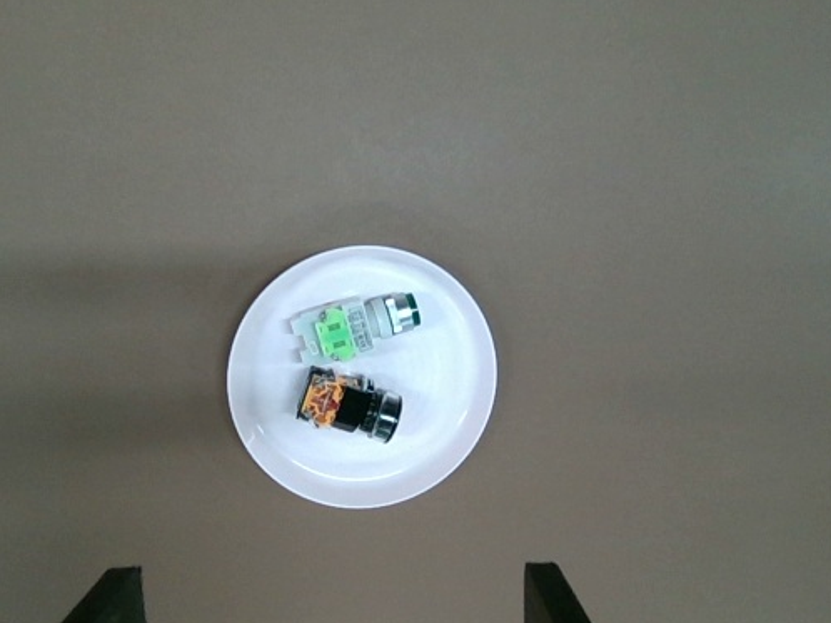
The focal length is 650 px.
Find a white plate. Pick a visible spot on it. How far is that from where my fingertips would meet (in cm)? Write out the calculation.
Where the fingertips would meet: at (333, 577), depth ≈ 16.4 cm
White plate: at (436, 364), depth ≈ 45.6 cm
Ahead = object depth − fingertip depth = 45.6 − 16.4 = 29.2 cm
Right of the fingertips ≈ 5.3 cm
Down from the fingertips ≈ -4.3 cm
Distance = √(ahead² + right² + down²) = √(29.2² + 5.3² + (-4.3)²) = 30.0 cm
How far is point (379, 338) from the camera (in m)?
0.446
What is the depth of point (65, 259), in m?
0.412
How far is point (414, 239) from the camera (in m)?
0.441
